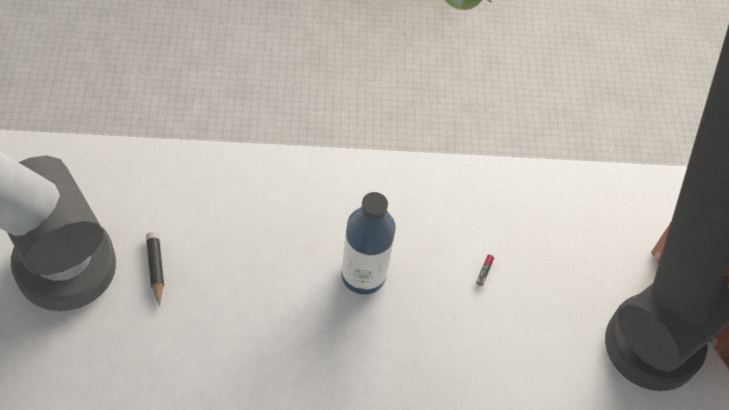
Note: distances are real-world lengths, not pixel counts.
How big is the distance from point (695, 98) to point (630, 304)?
1593mm

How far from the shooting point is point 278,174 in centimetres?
135.3

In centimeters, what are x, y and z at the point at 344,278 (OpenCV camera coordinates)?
(-2.5, 9.2, 126.3)

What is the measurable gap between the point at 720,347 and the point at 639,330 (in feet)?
0.499

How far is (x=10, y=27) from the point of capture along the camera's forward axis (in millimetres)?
2552

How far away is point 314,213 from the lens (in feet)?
4.349

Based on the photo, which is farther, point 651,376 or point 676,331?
point 651,376

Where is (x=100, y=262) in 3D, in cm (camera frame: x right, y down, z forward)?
(-32.2, 7.0, 122.7)

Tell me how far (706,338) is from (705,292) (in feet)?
0.300

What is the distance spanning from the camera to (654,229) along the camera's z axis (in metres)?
1.352

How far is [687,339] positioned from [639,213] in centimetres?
27.3

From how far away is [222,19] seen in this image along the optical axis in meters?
2.619

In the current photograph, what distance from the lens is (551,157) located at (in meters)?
2.466

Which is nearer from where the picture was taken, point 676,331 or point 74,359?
point 676,331

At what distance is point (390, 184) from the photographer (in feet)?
4.456

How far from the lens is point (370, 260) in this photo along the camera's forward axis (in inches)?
46.90
